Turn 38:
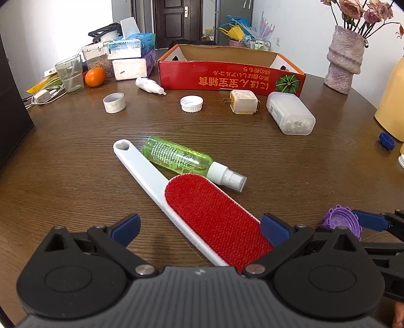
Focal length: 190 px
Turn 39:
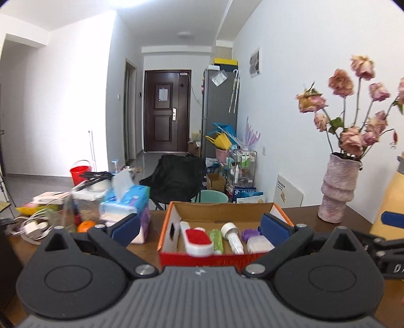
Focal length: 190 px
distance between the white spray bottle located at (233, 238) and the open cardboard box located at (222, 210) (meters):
0.12
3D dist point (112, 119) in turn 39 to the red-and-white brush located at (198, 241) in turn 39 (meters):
2.93
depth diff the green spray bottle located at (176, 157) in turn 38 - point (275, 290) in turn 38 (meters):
0.17
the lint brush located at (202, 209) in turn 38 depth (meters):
0.17
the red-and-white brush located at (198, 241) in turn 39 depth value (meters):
0.36
